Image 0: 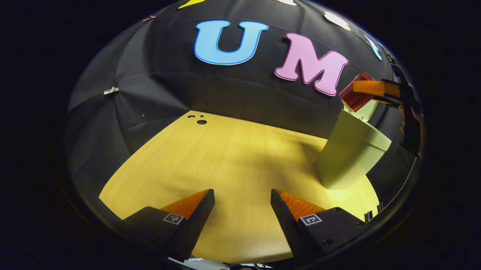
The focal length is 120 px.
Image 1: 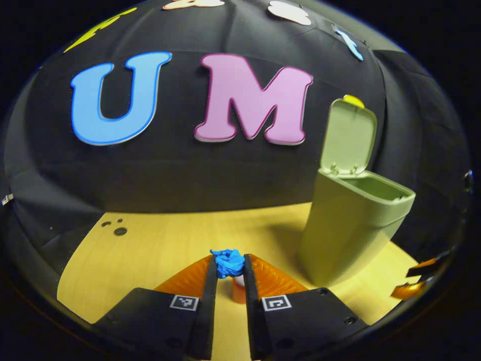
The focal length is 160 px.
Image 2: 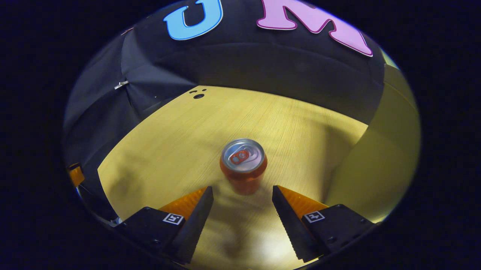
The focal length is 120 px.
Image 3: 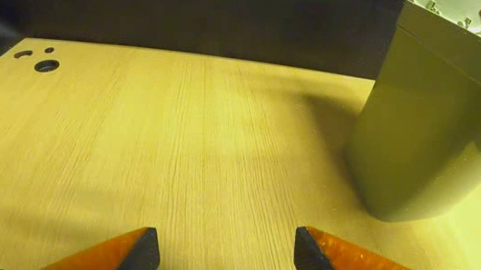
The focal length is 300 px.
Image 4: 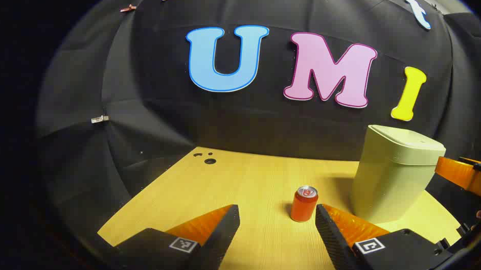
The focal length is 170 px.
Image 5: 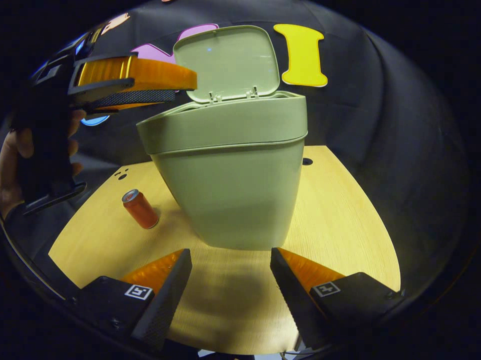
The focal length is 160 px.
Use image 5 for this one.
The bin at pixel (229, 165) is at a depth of one hundred sixty-three millimetres.
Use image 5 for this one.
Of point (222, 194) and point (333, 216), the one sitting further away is point (333, 216).
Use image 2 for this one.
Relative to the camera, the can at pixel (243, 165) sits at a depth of one hundred thirty-one millimetres.
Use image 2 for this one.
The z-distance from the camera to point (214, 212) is one hundred seventy-eight millimetres.
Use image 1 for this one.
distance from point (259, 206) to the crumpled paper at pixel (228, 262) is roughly five hundred twenty millimetres
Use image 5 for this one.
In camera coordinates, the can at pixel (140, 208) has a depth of three hundred thirty-four millimetres.
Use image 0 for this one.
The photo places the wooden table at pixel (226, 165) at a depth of three hundred eighty millimetres.
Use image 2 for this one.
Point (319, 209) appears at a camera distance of seventy-two millimetres.
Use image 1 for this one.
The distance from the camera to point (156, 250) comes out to three hundred eighty-two millimetres.
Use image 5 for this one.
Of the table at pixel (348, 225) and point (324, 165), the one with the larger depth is point (324, 165).
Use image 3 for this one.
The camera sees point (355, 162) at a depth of four hundred twenty-two millimetres.
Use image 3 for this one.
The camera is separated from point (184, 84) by five hundred thirty-nine millimetres.
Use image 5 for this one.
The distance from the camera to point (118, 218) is four hundred thirteen millimetres.
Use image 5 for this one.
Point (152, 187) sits five hundred fifty-one millimetres from the camera.
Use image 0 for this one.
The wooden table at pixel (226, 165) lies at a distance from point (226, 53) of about five hundred forty-eight millimetres.
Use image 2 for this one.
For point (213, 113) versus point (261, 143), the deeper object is point (213, 113).
